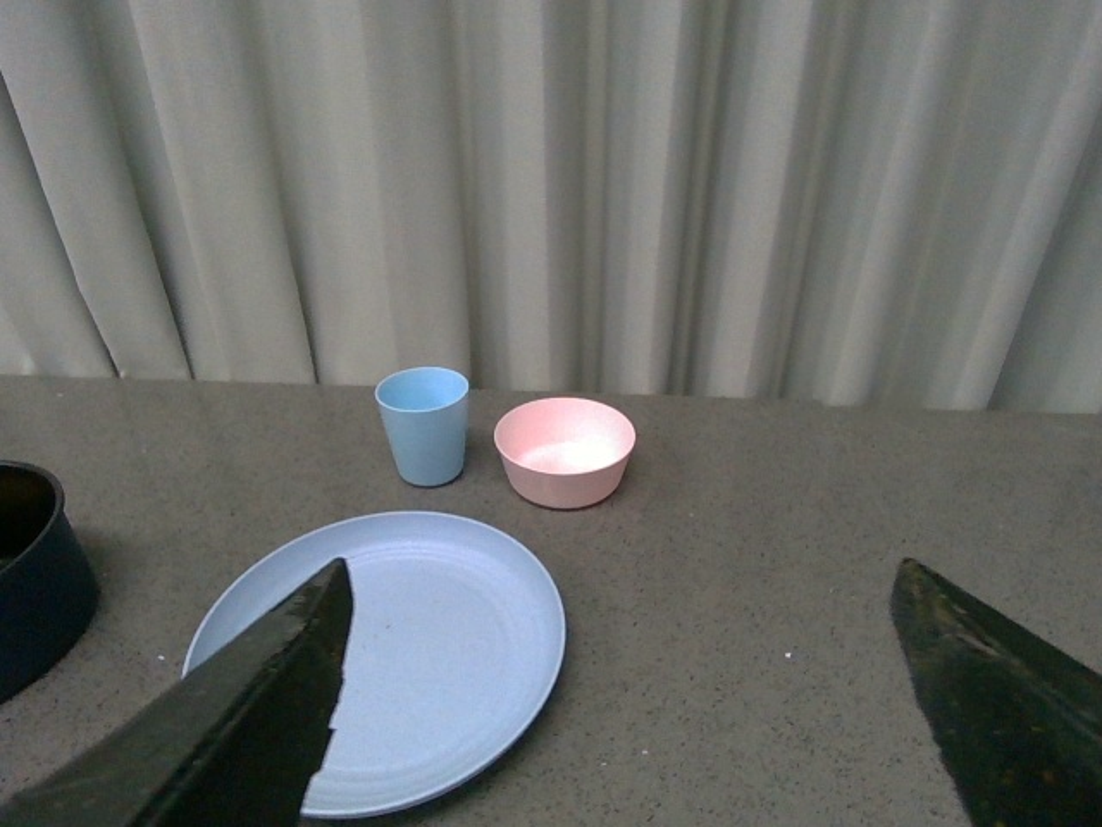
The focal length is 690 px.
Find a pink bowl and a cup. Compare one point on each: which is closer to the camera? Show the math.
Pink bowl: pixel (563, 447), depth: about 63.6 cm
Cup: pixel (419, 447), depth: about 56.4 cm
Comparison: 56.4 < 63.6
Closer: cup
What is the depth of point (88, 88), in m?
0.609
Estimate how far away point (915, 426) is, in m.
0.677
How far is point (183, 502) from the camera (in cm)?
57.9
